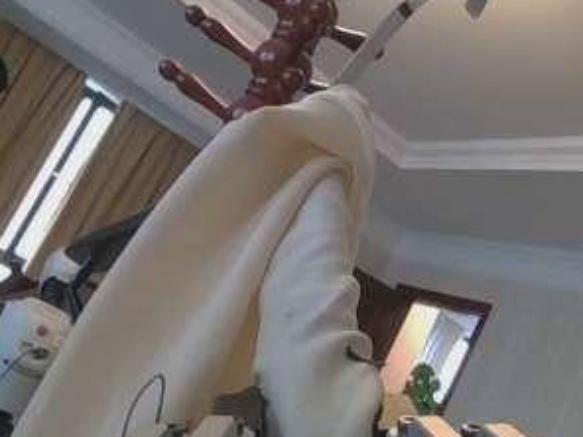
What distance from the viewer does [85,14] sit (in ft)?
14.623

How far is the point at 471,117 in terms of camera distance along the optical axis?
390.6cm

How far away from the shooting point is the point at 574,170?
3.532 m

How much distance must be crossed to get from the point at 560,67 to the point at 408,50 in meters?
0.709

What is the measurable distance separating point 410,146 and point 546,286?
3.888ft

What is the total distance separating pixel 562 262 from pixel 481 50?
1.915 meters

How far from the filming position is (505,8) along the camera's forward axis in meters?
2.890

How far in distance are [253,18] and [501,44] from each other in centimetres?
136.7

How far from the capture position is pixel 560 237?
445.8 centimetres

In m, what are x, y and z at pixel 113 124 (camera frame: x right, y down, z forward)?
(-1.201, -0.630, 5.166)

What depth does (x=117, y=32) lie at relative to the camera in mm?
4552

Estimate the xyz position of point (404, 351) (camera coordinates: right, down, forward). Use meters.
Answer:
(0.783, 0.923, 5.357)

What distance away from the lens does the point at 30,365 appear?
2571mm

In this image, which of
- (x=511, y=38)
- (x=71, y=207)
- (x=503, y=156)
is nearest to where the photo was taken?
(x=511, y=38)

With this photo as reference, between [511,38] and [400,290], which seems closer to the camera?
[511,38]

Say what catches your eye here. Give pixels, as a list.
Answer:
- fabric (223,310)

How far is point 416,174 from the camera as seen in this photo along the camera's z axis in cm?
454.7

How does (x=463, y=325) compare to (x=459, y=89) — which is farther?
(x=463, y=325)
